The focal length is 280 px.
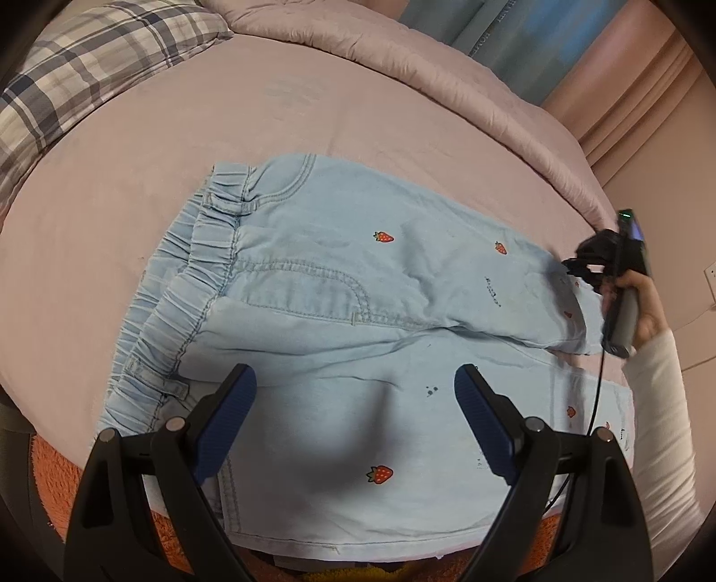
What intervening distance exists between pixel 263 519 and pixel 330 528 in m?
0.041

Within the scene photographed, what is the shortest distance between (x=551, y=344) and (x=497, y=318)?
9.6cm

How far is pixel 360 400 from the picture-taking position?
17.1 centimetres

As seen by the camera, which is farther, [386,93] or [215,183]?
[386,93]

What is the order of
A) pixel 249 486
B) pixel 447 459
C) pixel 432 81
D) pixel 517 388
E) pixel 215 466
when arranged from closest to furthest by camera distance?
pixel 215 466, pixel 249 486, pixel 447 459, pixel 517 388, pixel 432 81

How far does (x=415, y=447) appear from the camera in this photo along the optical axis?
16.8 cm

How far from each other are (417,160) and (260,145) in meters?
0.202

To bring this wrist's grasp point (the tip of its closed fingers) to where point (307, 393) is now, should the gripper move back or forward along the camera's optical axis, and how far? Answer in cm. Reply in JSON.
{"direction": "forward", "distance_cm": 2.9}

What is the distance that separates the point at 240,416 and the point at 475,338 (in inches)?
8.01

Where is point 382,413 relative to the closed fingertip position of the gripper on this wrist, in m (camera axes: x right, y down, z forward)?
(0.018, 0.046, 0.042)

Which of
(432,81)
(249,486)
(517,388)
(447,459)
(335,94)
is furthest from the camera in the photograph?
(432,81)

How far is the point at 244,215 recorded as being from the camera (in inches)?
7.37

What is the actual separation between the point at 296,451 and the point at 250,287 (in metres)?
0.107

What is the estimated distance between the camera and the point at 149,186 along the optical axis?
0.186 m

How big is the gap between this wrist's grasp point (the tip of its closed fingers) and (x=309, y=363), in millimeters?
47

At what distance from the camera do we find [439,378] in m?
0.204

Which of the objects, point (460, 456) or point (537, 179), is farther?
point (537, 179)

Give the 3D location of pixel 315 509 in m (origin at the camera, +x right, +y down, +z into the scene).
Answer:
(-0.025, 0.130, 0.127)

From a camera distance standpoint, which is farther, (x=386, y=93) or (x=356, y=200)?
(x=386, y=93)

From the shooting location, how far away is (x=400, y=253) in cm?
21.9

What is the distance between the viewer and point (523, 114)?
26.70 inches

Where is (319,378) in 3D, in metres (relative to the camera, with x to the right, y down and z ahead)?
(-0.023, 0.053, 0.166)

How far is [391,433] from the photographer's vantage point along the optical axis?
16.8cm

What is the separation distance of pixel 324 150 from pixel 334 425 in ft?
0.903

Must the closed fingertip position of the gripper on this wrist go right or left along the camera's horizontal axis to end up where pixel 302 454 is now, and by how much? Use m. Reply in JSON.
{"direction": "left", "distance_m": 0.032}

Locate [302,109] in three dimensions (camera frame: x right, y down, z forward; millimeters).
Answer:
(-73, -252, 309)

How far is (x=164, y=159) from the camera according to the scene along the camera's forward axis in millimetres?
203
